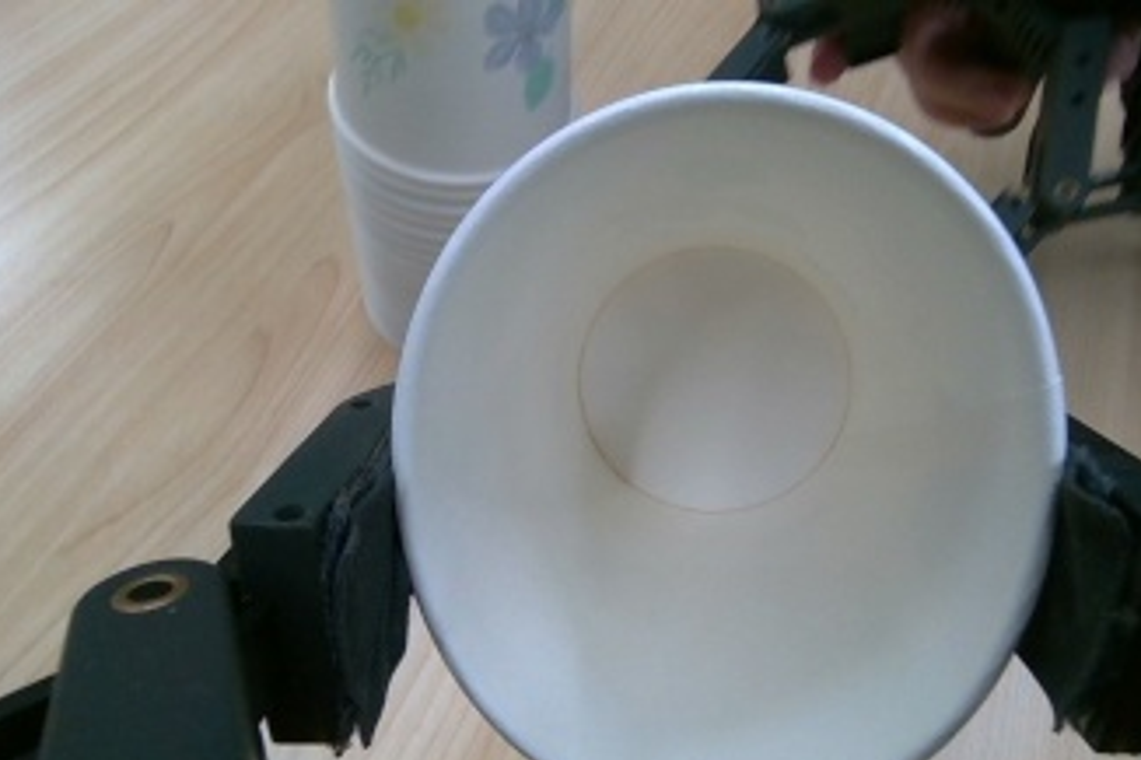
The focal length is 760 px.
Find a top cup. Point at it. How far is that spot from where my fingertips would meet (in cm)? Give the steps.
Where the fingertips would meet: at (676, 434), depth ≈ 11.2 cm
Top cup: at (453, 64), depth ≈ 18.4 cm
Forward = object depth − fingertip depth = 18.4 − 11.2 = 7.2 cm
Right of the fingertips ≈ -4.8 cm
Down from the fingertips ≈ -8.8 cm
Straight-line distance = √(forward² + right² + down²) = √(7.2² + (-4.8)² + (-8.8)²) = 12.3 cm
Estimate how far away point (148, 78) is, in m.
0.34
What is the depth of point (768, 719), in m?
0.09
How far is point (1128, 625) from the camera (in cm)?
7.1
